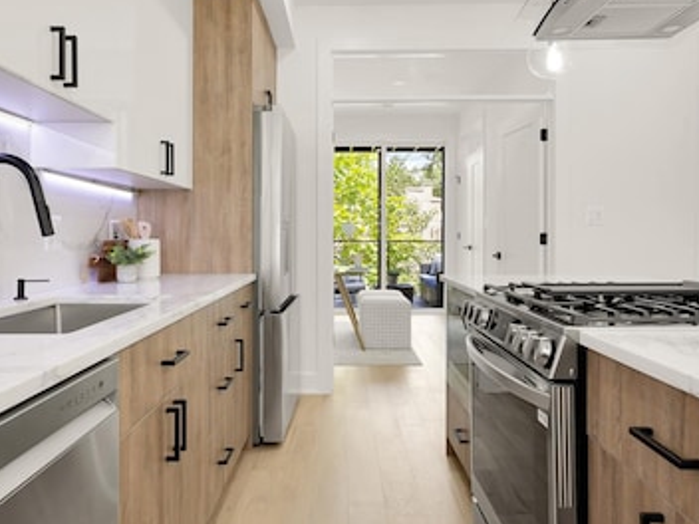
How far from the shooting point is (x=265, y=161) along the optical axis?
3.09 m

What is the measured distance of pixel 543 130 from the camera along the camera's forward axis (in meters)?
4.45

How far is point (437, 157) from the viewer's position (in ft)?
26.9

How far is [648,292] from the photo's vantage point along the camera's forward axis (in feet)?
6.06

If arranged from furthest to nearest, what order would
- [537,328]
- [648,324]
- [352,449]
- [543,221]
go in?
[543,221]
[352,449]
[537,328]
[648,324]

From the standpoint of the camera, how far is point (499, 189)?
5.68m

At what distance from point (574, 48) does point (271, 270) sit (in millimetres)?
2750

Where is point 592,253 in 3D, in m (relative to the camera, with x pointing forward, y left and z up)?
(4.30, -1.72, 0.07)

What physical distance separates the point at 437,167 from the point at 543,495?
7.05 metres

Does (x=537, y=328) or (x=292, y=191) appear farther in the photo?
(x=292, y=191)

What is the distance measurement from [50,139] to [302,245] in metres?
2.23

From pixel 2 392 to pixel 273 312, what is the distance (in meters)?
2.39

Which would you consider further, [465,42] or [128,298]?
[465,42]

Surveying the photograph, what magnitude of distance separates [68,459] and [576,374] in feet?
3.46

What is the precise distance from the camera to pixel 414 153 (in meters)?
8.15

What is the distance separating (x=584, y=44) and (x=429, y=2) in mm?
1119

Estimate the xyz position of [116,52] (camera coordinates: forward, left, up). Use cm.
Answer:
(201, 80, 72)

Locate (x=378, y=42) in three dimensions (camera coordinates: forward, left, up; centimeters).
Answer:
(417, -20, 155)

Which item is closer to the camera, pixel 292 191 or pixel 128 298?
pixel 128 298

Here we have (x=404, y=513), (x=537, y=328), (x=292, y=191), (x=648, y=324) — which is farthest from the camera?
(x=292, y=191)

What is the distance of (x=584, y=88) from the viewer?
13.9 ft

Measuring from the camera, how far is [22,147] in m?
1.96

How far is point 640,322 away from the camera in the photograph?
1318 millimetres
